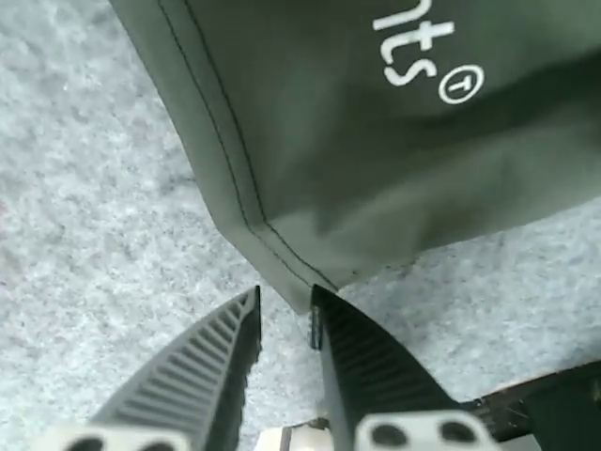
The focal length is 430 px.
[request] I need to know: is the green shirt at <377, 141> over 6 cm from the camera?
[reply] Yes
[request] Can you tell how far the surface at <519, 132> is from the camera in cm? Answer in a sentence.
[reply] The depth at the surface at <519, 132> is 13.4 cm.
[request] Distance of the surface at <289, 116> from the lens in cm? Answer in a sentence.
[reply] The range from the camera to the surface at <289, 116> is 12.3 cm.
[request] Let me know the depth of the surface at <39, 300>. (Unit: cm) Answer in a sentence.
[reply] The z-distance from the camera to the surface at <39, 300> is 15.9 cm.
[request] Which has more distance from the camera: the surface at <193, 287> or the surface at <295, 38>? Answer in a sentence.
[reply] Seen from the camera, of the surface at <295, 38> and the surface at <193, 287> the further one is the surface at <193, 287>.
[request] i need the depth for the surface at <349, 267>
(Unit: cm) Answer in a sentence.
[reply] The camera sees the surface at <349, 267> at a depth of 15.8 cm.
